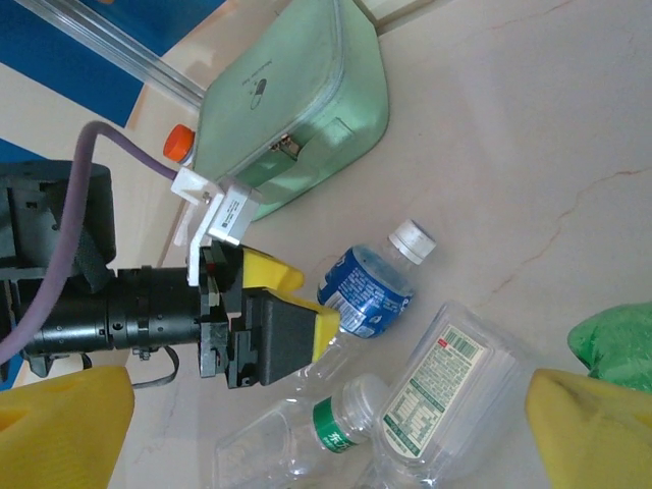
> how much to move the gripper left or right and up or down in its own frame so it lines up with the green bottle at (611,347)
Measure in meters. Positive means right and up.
0.127, -0.049
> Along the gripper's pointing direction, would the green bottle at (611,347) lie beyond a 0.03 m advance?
Yes.
